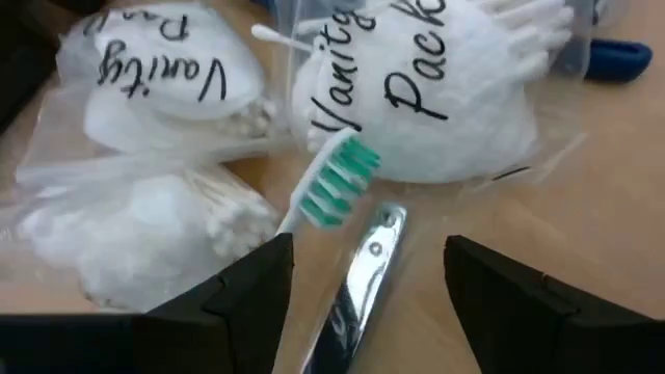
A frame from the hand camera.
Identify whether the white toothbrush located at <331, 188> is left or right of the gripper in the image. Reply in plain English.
In the photo, the white toothbrush located at <331, 188> is found to the left of the gripper.

